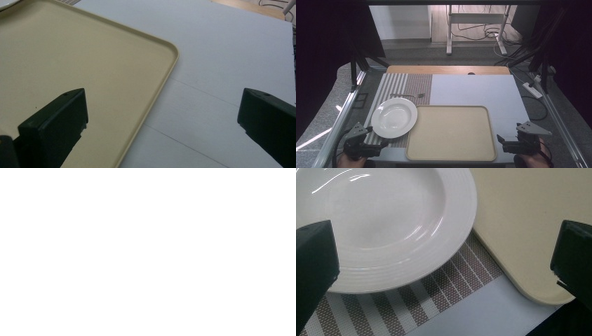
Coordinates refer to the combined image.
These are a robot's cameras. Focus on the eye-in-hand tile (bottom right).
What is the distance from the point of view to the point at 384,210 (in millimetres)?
224

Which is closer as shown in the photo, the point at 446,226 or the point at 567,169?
the point at 446,226

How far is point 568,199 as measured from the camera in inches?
10.87

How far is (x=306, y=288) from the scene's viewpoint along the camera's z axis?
0.07 meters

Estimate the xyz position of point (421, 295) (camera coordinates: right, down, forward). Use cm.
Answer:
(-2.1, 3.9, 19.5)

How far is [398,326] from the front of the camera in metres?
0.18

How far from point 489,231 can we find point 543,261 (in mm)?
64

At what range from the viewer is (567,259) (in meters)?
0.08

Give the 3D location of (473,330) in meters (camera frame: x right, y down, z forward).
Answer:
(0.025, 0.068, 0.189)

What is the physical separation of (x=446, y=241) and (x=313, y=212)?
138 millimetres

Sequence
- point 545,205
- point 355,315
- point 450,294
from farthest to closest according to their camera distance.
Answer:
point 545,205 → point 450,294 → point 355,315

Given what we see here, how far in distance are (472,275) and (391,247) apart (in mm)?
83

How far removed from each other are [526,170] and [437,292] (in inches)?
8.15

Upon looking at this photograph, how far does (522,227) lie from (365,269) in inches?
6.81

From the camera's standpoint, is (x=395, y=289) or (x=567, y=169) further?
(x=567, y=169)

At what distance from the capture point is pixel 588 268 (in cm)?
7.6

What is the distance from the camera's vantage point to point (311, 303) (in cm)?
7.0

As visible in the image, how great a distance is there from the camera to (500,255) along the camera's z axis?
22.6 centimetres

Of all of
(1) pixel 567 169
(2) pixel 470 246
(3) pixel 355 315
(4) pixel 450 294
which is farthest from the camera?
(1) pixel 567 169

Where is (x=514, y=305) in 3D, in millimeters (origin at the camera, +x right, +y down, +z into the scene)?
(66, 50, 206)

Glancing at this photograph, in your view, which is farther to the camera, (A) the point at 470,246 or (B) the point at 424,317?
(A) the point at 470,246

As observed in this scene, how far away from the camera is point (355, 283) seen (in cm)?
16.0

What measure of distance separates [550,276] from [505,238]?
0.187 feet
